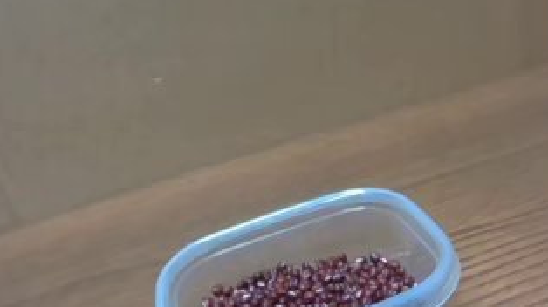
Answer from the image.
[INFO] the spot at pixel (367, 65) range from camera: 63 centimetres
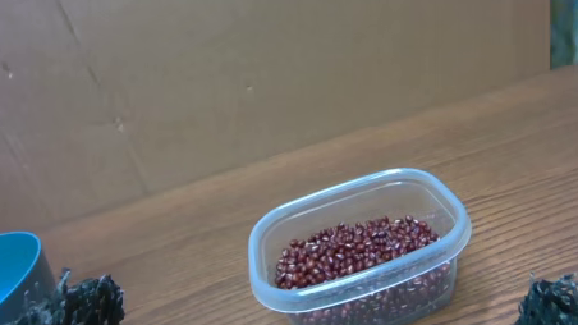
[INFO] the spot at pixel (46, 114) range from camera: 59 centimetres
